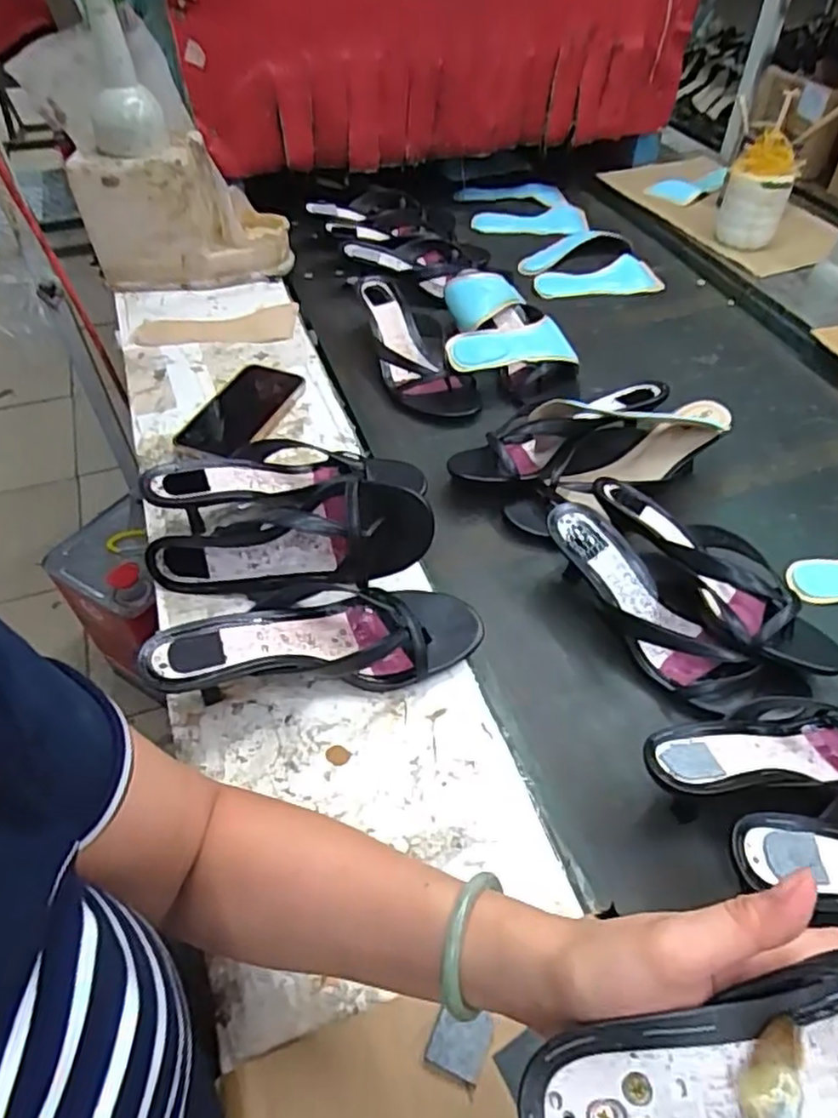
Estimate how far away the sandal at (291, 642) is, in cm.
53.4
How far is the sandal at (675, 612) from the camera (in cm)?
57.5
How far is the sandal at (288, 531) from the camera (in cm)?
57.1
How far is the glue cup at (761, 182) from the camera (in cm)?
107.5
